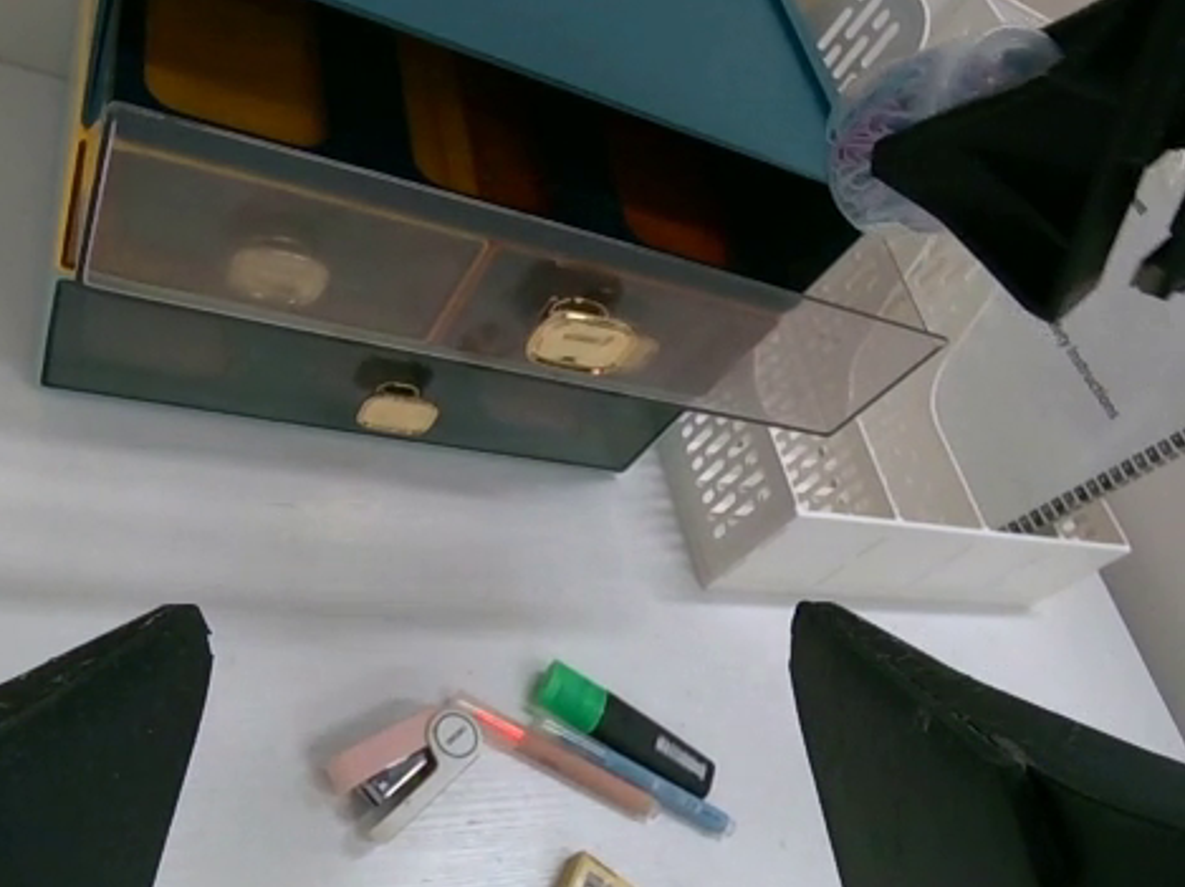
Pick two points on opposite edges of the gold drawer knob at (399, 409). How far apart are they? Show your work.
True span ~ 4.0 cm
Endpoints: (361, 403), (438, 416)
Span in pixels = sqrt((438 - 361)**2 + (416 - 403)**2) = 78 px
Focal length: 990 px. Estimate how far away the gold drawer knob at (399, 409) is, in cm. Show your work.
Distance from the camera = focal length * true span / span in pixels = 990 * 4.0 / 78 = 50.8 cm
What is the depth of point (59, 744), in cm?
10.5
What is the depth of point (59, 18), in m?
0.529
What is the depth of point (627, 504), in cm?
60.6
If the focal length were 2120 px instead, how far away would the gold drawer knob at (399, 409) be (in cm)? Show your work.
Distance from the camera = focal length * true span / span in pixels = 2120 * 4.0 / 78 = 108.7 cm
